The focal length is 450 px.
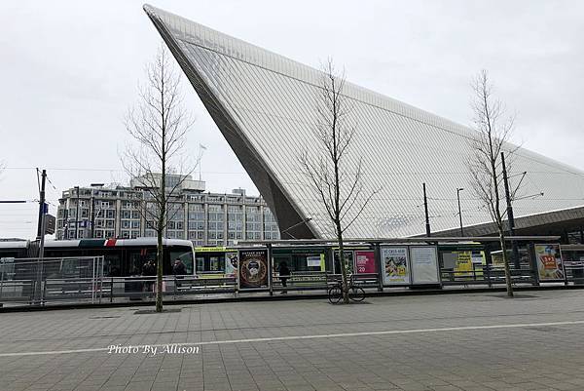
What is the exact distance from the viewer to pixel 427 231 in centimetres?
3444

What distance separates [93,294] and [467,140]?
157 feet

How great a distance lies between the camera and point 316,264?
18781 mm

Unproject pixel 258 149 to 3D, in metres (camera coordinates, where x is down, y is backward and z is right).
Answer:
(-3.44, -33.94, -2.53)

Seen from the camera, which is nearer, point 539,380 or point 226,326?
point 539,380

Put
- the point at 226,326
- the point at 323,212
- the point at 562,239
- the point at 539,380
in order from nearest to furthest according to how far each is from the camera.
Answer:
1. the point at 539,380
2. the point at 226,326
3. the point at 323,212
4. the point at 562,239

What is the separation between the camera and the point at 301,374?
541 cm

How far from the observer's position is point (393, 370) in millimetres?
5539

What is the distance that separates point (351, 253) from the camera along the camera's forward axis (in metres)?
19.4

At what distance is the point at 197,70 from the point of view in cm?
3353

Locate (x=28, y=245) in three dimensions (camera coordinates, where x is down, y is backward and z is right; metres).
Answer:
(2.43, -22.08, -12.89)

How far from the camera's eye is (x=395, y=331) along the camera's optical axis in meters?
8.69

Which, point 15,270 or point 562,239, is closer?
point 15,270

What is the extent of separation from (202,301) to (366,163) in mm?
27741

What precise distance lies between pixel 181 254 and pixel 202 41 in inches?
764

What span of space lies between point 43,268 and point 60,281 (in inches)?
33.2

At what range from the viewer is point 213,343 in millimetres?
7758

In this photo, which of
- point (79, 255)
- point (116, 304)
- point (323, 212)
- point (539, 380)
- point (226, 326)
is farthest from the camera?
point (323, 212)

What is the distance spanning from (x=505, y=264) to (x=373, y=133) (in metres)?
29.1

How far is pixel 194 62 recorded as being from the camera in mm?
33656

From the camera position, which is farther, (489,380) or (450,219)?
(450,219)

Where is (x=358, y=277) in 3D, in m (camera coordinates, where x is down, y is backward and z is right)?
(3.31, -18.28, 2.70)

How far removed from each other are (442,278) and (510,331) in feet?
36.2
